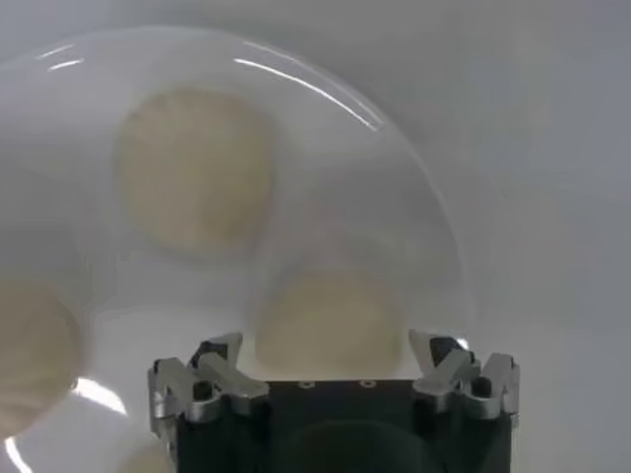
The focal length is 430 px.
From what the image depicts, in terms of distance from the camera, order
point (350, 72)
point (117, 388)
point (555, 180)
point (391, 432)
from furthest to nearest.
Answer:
point (555, 180)
point (350, 72)
point (117, 388)
point (391, 432)

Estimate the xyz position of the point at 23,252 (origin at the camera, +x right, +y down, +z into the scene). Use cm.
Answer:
(-14.5, 0.8, 20.8)

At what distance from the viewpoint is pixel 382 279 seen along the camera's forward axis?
248 mm

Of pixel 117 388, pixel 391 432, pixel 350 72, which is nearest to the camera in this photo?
pixel 391 432

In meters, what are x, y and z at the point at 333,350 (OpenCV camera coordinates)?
(0.010, 0.065, 0.243)

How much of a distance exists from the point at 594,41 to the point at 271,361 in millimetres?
291

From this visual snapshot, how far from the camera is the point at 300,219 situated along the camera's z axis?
0.238 meters

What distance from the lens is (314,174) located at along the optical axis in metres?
0.237

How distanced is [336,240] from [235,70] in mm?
105

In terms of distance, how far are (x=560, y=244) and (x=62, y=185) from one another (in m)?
0.294

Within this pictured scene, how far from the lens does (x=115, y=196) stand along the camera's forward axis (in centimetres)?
21.8

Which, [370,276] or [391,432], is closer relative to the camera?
[391,432]

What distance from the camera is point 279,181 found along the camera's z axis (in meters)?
0.235

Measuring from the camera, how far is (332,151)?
23.6 centimetres

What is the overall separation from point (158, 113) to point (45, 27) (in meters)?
0.073

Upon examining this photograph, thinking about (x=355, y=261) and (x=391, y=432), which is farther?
(x=355, y=261)

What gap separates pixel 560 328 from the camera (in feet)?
0.900

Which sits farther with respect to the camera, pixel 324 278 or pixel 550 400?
pixel 550 400

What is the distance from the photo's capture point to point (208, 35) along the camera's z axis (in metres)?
0.215

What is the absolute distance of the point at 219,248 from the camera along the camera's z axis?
23.0 cm

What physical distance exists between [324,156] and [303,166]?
0.042 ft

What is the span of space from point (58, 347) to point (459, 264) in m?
0.226

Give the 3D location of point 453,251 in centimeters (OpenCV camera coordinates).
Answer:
(8.2, 0.9, 25.5)
